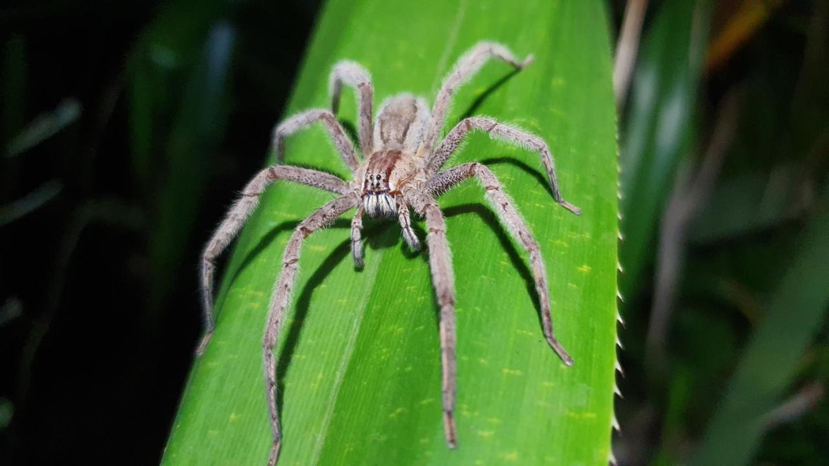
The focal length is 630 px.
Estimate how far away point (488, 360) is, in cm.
7.6
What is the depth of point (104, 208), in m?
0.14
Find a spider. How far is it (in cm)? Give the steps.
Pixel: (390, 197)
Endpoints: (201, 353), (532, 58)
Apparent span = sqrt((532 - 201)**2 + (353 - 58)**2) = 443 px
True span ~ 7.5 cm
Depth = focal length * true span / apparent span = 630 * 7.5 / 443 = 10.7 cm
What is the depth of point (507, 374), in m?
0.07
